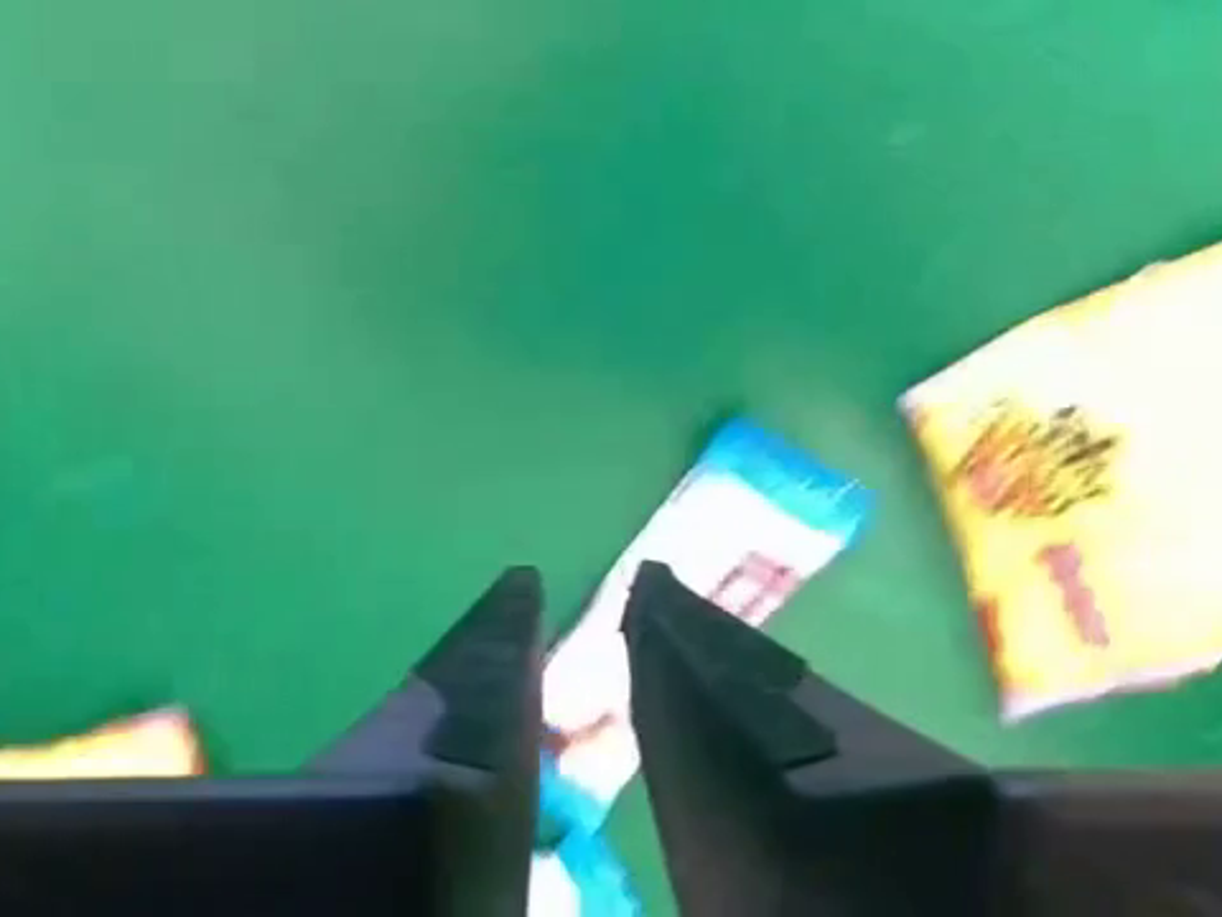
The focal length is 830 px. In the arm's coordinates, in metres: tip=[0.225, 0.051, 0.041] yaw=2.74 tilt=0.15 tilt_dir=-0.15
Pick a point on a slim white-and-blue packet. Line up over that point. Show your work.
Slim white-and-blue packet: at (719, 574)
Where the gripper would land: (606, 464)
Offset right in the picture ≈ 0.022 m
Offset up in the picture ≈ -0.018 m
Picture right, in the arm's axes = (cos(yaw), sin(yaw)) = (cos(2.74), sin(2.74)) = (-0.920, 0.391)
Picture up, in the arm's axes = (-sin(yaw), cos(yaw)) = (-0.391, -0.920)
Move = offset right × picture right + offset up × picture up = 0.022 × (-0.920, 0.391) + (-0.018) × (-0.391, -0.920) = (-0.013, 0.025) m
Target = tip + move = (0.225, 0.051) + (-0.013, 0.025) = (0.212, 0.076) m
Distance to move = √((-0.013)² + 0.025²) = 0.028 m
Lined up before the move (within 0.02 m)? 0.028 ≥ 0.02, so no
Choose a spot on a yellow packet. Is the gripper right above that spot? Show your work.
Yellow packet: at (1111, 485)
Where the gripper would land: (606, 464)
Offset right in the picture ≈ 0.084 m
Offset up in the picture ≈ 0.001 m
Picture right, in the arm's axes = (cos(yaw), sin(yaw)) = (cos(2.74), sin(2.74)) = (-0.920, 0.391)
Picture up, in the arm's axes = (-sin(yaw), cos(yaw)) = (-0.391, -0.920)
Move = offset right × picture right + offset up × picture up = 0.084 × (-0.920, 0.391) + 0.001 × (-0.391, -0.920) = (-0.078, 0.032) m
Target = tip + move = (0.225, 0.051) + (-0.078, 0.032) = (0.147, 0.083) m
Distance to move = √((-0.078)² + 0.032²) = 0.084 m
Lined up (within 0.02 m)? 0.084 ≥ 0.02, so no
